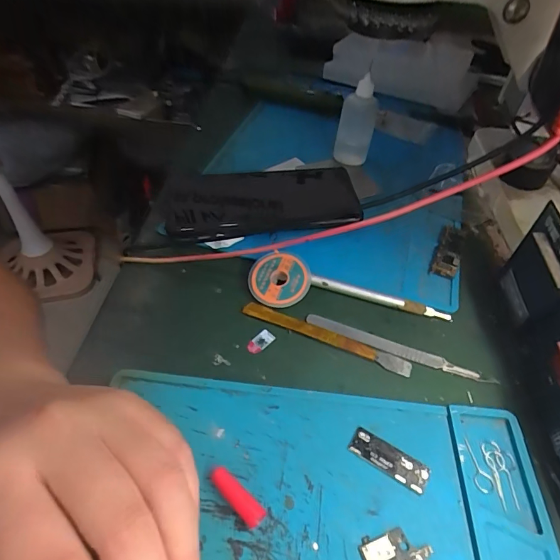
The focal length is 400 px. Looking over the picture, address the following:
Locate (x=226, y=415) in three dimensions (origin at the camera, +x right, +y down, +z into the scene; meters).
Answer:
(-0.031, 0.080, 0.236)

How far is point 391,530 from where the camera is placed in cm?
20.0

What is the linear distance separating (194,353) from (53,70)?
1035mm

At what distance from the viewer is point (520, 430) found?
0.23 m

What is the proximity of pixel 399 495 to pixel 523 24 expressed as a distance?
0.30 meters

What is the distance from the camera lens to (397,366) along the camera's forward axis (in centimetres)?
26.5

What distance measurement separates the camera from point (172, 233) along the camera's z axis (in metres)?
0.33

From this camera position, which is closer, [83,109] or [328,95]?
[328,95]

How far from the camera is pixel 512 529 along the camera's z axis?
0.661ft

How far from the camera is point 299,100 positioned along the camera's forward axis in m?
0.46

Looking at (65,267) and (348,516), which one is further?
(65,267)

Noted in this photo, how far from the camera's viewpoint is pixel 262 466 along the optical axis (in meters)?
0.22

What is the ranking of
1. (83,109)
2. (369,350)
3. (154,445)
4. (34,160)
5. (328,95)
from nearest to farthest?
1. (154,445)
2. (369,350)
3. (328,95)
4. (83,109)
5. (34,160)

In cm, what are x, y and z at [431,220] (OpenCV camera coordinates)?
(13.0, -5.1, 34.2)

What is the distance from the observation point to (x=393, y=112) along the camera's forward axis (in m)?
0.46

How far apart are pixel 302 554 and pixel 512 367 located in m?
0.17

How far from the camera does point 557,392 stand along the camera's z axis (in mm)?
223

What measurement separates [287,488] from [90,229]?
1.31 metres

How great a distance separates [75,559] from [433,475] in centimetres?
17.4

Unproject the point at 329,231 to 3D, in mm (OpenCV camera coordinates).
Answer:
(32, -31, 258)

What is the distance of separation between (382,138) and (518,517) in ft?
1.13

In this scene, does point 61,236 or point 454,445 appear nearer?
point 454,445

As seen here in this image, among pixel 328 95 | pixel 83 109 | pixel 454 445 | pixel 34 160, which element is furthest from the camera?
pixel 34 160
